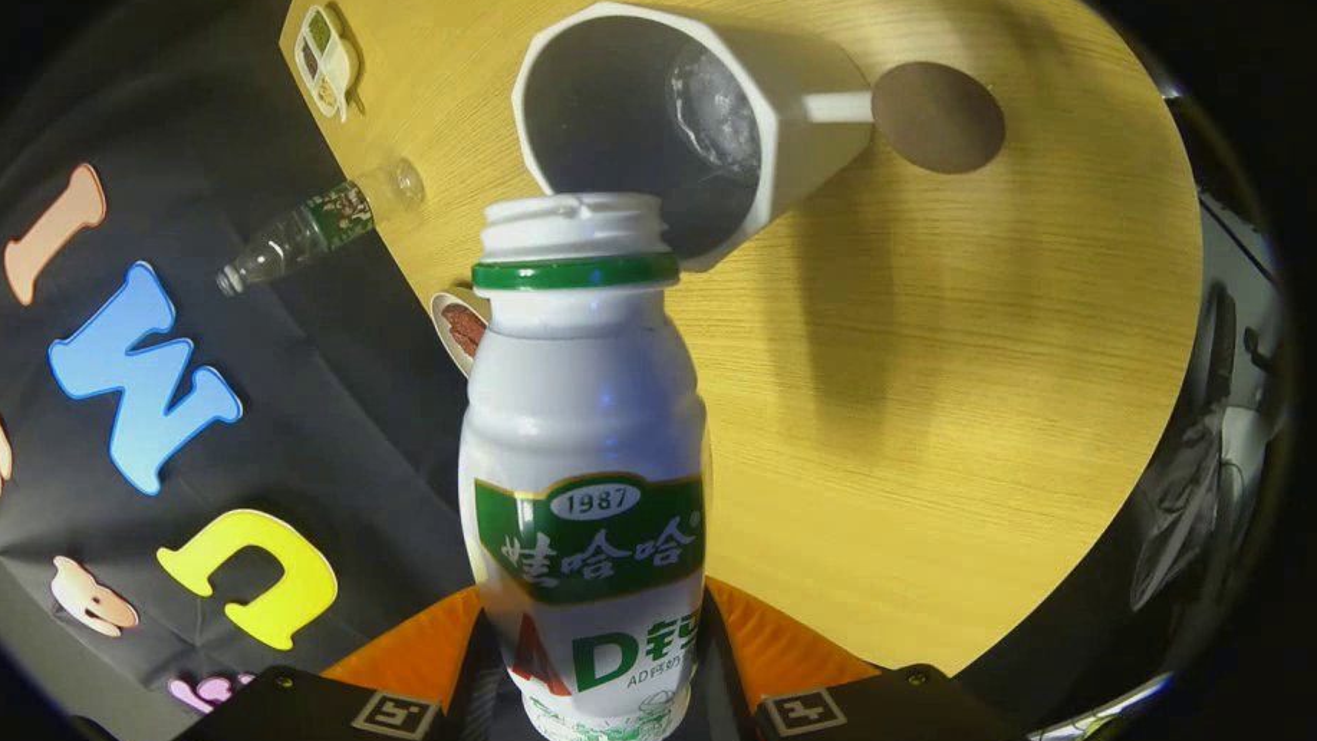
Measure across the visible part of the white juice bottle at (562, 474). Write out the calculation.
True span: about 5.0 cm
Edge pixels: (458, 477), (702, 471)
Apparent span = sqrt((702 - 458)^2 + (477 - 471)^2) = 244 px
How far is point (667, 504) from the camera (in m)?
0.088
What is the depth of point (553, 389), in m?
0.081
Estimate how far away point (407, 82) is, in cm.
27.4
